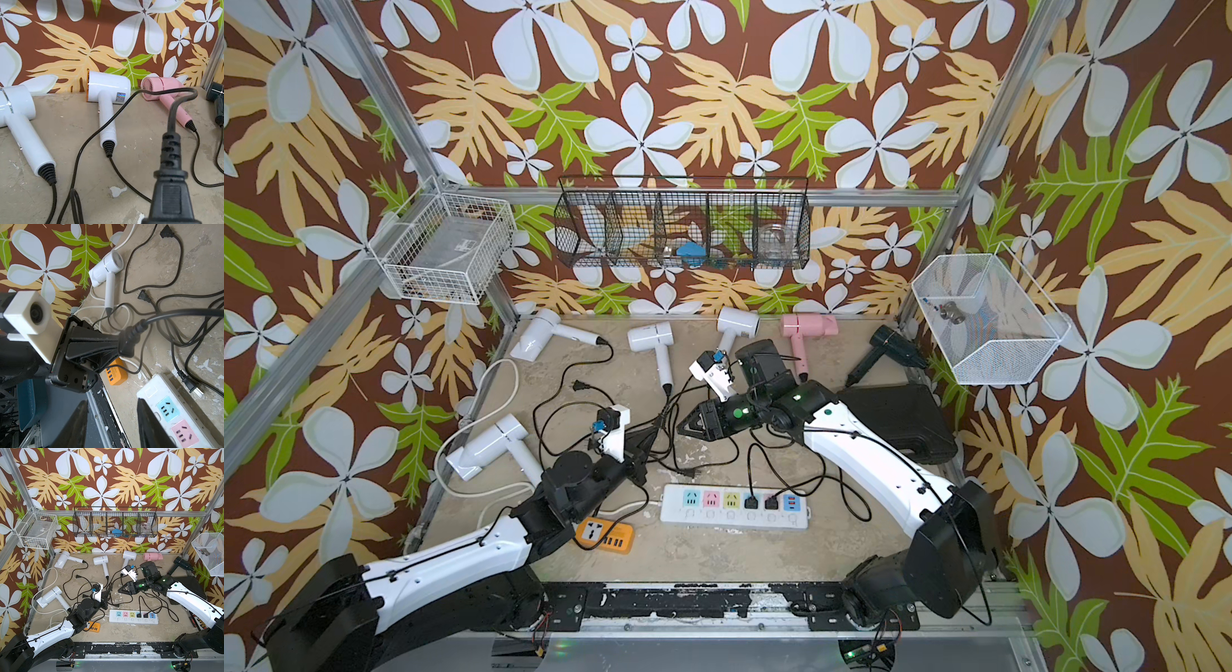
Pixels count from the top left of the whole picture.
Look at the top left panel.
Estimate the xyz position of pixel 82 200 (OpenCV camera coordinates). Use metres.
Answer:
(-0.044, 0.131, 0.309)

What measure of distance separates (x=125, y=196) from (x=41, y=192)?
0.128 m

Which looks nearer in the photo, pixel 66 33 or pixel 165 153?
pixel 165 153

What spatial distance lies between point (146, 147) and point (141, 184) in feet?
0.342

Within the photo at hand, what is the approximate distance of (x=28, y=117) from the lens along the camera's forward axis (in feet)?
1.422

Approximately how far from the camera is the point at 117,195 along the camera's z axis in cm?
31.7

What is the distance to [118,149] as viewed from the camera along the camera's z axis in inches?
16.12

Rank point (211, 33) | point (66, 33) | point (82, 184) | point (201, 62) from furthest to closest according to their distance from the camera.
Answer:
point (201, 62) → point (211, 33) → point (66, 33) → point (82, 184)

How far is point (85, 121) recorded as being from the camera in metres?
0.478

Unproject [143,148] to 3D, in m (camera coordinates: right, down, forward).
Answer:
(0.070, 0.077, 0.419)

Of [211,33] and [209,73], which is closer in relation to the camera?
[211,33]

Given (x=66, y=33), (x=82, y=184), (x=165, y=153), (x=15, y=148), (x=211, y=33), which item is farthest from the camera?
(x=211, y=33)

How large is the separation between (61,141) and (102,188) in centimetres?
13.6

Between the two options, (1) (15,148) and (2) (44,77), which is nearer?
(1) (15,148)

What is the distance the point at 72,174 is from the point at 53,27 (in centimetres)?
34.7

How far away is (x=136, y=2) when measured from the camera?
0.565 metres

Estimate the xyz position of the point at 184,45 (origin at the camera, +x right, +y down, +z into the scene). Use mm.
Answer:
(271, -232, 698)

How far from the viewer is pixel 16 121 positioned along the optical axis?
15.32 inches

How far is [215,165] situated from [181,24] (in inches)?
18.55

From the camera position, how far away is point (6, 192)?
31.6 cm

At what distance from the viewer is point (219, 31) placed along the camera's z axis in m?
0.724

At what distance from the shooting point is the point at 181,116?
1.649ft

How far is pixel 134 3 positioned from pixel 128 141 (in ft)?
1.215
